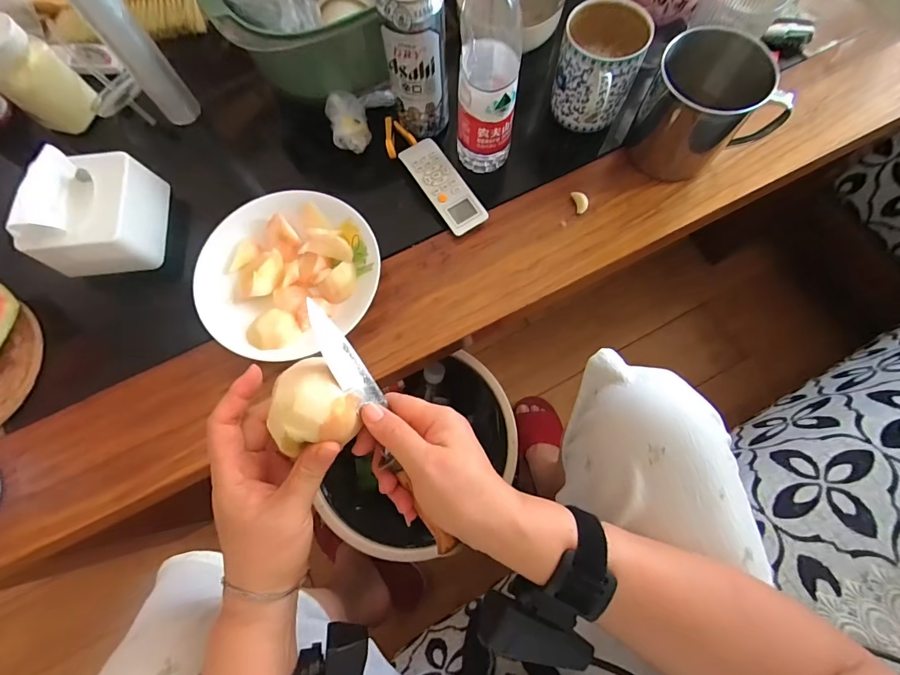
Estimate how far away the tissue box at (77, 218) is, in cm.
43.8
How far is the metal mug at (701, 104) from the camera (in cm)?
45.5
